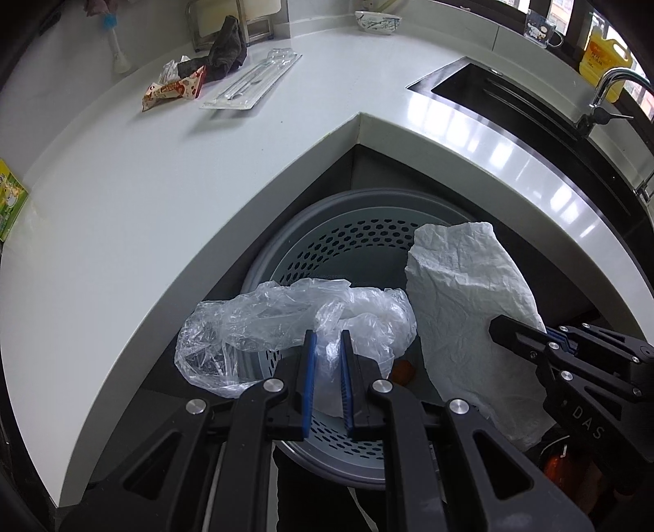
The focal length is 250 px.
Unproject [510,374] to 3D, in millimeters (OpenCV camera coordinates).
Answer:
(125, 68, 127)

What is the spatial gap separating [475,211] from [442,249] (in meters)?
0.07

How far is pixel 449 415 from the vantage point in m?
0.06

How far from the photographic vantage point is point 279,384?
7.9cm

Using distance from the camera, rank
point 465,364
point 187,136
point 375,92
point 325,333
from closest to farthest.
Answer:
point 325,333
point 465,364
point 187,136
point 375,92

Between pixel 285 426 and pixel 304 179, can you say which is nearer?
pixel 285 426

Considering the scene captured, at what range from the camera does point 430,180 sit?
21.3 cm

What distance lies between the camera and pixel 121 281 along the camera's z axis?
11.9cm

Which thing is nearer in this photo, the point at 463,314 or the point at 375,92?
the point at 463,314

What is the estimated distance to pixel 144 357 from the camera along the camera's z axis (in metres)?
0.12

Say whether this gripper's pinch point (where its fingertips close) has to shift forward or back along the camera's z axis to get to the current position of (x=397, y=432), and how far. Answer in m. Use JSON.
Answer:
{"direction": "back", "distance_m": 0.072}

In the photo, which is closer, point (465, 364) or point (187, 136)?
point (465, 364)

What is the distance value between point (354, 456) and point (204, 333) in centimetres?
15.7

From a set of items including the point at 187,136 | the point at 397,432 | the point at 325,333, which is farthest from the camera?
the point at 187,136

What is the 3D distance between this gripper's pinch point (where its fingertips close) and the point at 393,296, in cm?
4.3

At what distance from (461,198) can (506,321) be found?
130mm

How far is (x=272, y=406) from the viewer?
0.07 metres

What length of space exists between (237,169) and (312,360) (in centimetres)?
13.4

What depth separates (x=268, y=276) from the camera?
8.09 inches

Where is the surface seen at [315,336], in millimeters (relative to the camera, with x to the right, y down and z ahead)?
(-6, 29, 113)

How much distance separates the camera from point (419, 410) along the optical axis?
0.218 ft

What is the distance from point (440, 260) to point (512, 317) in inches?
2.84

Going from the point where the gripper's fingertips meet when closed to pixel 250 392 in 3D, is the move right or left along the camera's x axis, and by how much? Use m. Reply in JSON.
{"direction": "left", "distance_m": 0.025}

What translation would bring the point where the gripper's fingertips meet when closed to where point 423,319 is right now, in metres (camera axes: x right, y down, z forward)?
(0.079, 0.002, 0.061)

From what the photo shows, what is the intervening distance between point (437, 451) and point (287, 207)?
194mm

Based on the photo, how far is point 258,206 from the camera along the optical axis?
0.504ft

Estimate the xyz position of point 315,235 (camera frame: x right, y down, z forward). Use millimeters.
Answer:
(-11, -37, 237)
